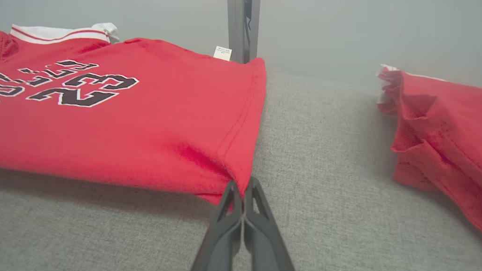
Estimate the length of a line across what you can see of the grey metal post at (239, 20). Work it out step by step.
True span ~ 6.7 cm
Edges: (228, 20), (258, 20)
Span in pixels = 258 - 228 = 30 px
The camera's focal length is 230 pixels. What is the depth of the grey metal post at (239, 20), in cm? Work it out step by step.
Distance from the camera = focal length * true span / span in pixels = 230 * 6.7 / 30 = 51.4 cm
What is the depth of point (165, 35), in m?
0.56
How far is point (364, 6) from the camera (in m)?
0.43
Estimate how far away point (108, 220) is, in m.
0.14
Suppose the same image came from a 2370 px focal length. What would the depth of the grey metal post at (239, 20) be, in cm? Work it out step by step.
Distance from the camera = focal length * true span / span in pixels = 2370 * 6.7 / 30 = 529.3 cm
